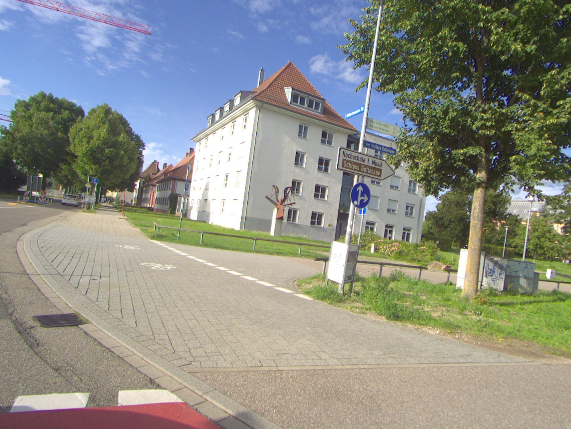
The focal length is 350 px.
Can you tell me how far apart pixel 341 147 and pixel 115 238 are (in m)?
11.2

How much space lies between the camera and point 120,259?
956cm

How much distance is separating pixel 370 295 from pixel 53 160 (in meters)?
61.2

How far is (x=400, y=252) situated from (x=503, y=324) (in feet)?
70.3

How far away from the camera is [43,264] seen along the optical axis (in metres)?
7.62

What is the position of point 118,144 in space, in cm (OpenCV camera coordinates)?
(-1756, -700, 3769)

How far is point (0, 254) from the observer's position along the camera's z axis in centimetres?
815

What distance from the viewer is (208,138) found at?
47719mm

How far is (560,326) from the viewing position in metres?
7.19

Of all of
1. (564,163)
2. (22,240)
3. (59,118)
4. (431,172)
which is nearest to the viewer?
(564,163)

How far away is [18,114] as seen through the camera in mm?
58510

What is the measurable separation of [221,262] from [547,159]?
9.27 m

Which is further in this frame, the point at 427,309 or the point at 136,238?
the point at 136,238

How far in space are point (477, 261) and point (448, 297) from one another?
1.19 meters

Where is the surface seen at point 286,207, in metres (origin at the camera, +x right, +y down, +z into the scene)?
(0.13, -0.64, 34.29)

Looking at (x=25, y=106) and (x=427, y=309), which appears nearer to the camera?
(x=427, y=309)

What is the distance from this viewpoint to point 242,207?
1276 inches

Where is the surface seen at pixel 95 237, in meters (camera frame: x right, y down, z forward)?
(-7.61, 0.91, 14.31)

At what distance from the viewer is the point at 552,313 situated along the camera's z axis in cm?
842

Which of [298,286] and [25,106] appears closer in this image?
[298,286]

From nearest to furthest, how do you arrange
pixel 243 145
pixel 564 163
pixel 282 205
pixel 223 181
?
pixel 564 163, pixel 282 205, pixel 243 145, pixel 223 181

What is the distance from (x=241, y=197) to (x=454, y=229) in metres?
52.0

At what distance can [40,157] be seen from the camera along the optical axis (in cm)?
5306
